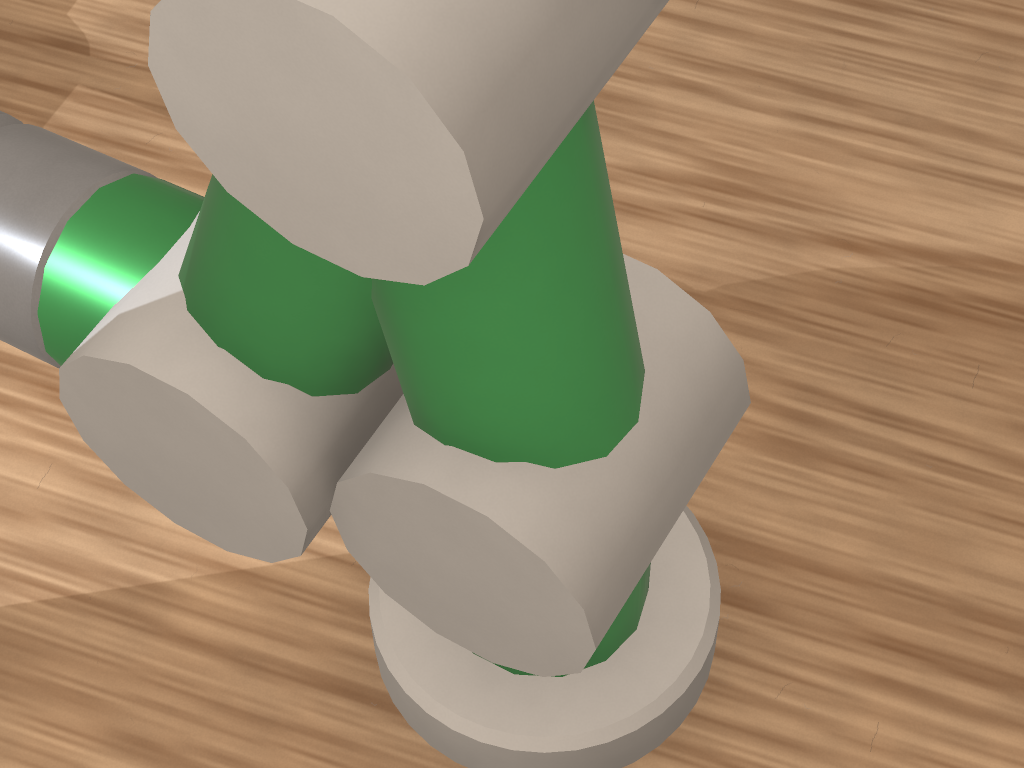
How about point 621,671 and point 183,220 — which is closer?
point 183,220

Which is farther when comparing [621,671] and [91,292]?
[621,671]

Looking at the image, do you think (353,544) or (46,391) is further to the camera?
(46,391)

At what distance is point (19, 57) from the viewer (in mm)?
920

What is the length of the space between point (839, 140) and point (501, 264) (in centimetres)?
39.0

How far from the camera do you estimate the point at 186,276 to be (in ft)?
2.03

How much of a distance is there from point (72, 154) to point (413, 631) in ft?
0.67

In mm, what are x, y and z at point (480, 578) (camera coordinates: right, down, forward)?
(-10, 59, 618)

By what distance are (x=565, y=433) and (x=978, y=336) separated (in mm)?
294

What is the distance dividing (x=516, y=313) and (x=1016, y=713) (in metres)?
0.29

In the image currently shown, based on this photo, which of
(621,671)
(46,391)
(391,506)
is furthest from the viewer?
(46,391)

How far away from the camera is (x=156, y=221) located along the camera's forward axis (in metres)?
0.66

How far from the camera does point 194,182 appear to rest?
0.88 m

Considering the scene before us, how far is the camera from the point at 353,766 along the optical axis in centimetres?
72.0

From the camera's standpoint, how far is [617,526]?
606mm

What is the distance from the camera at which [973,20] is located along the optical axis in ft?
3.03

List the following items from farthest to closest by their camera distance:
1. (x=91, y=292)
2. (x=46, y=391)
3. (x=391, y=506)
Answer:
(x=46, y=391) > (x=91, y=292) > (x=391, y=506)

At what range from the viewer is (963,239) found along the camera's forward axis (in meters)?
0.85

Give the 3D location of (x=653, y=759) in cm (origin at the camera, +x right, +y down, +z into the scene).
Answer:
(5.0, 13.4, 72.0)

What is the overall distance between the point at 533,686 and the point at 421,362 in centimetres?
17.3

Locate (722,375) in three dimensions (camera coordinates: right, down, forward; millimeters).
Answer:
(67, -3, 639)

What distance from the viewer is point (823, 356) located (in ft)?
2.69

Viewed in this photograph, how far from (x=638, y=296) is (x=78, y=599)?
0.27 meters
